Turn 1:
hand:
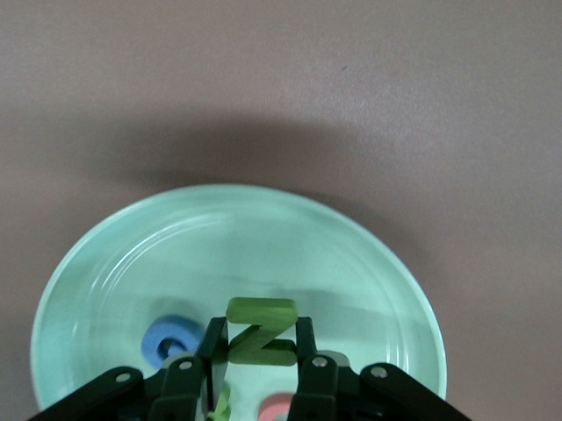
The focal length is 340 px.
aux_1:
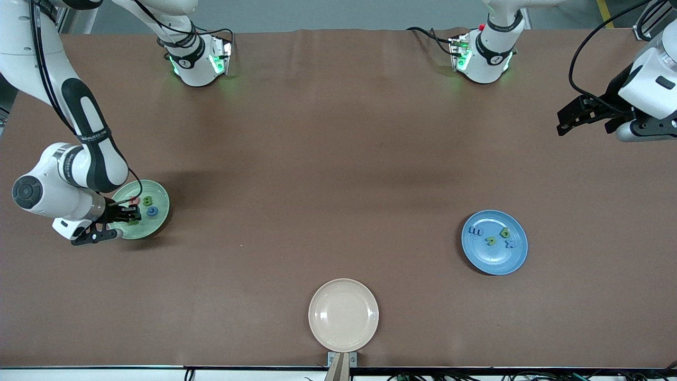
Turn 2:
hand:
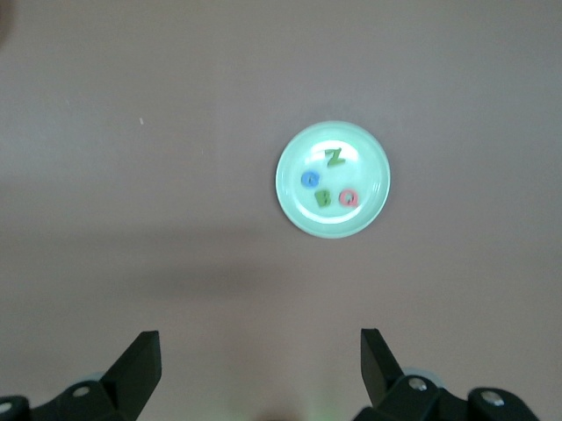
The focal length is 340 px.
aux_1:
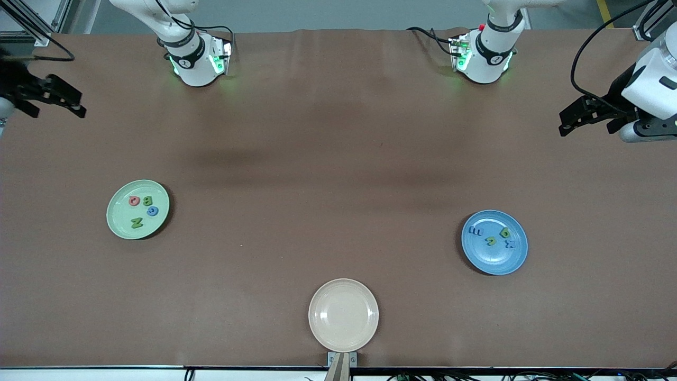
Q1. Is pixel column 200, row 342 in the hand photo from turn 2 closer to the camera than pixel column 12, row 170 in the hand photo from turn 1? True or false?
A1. false

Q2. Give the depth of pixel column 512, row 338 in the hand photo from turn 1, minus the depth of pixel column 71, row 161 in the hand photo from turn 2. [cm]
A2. -42.9 cm

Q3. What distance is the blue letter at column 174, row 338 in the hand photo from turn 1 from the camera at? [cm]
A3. 17.8 cm

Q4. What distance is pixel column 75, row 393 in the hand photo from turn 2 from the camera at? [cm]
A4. 10.1 cm

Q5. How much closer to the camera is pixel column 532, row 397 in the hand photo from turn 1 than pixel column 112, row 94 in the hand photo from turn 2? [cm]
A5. 40.7 cm

